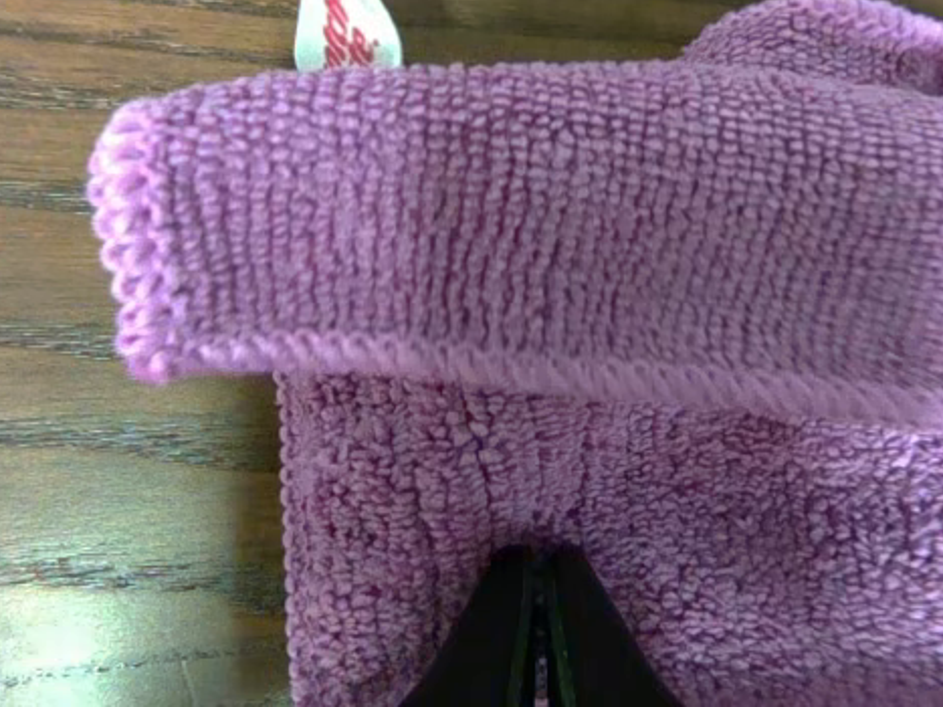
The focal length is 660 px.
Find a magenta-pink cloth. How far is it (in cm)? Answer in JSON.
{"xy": [705, 314], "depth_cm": 7.8}
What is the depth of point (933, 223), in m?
0.080
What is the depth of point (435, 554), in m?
0.082
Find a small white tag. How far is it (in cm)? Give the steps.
Location: (346, 37)
Endpoints: (297, 25), (394, 25)
Apparent size = 394 - 297 = 97 px
True size ~ 1.2 cm
Distance = focal length * true size / apparent size = 660 * 1.2 / 97 = 8.2 cm
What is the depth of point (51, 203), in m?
0.080
